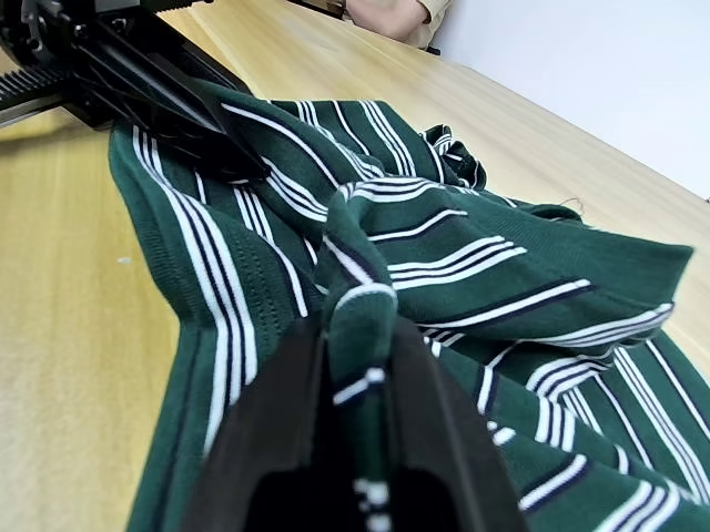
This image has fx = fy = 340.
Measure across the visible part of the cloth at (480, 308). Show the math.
Actual size: about 16.4 cm
Edge pixels: (173, 308), (671, 308)
Size in the image = 671 - 173 = 498 px
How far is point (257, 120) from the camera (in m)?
0.162
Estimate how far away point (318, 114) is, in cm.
23.1
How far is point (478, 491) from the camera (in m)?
0.055
